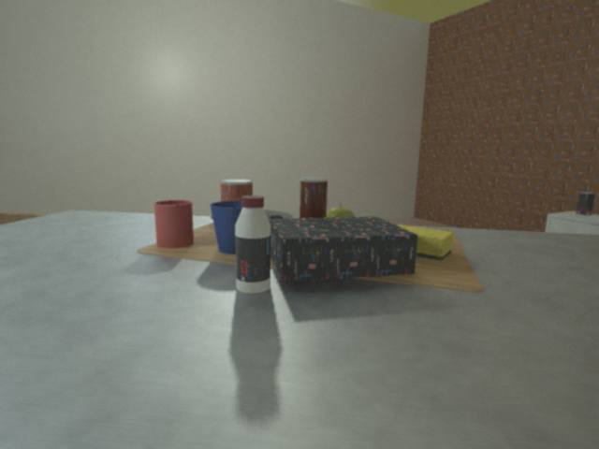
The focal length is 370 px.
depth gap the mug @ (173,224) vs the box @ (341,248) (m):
0.146
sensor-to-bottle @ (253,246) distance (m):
0.481
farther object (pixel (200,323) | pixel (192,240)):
pixel (192,240)
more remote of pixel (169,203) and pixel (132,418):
pixel (169,203)
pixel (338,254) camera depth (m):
0.540
